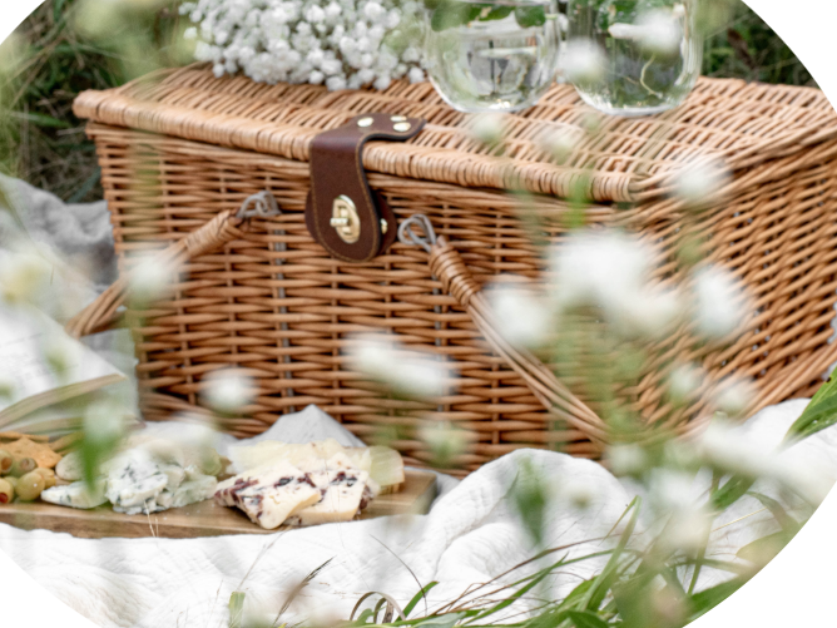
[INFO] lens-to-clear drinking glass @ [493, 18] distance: 101 centimeters
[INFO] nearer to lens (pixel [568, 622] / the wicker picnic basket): pixel [568, 622]
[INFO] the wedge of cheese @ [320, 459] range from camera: 103 centimeters
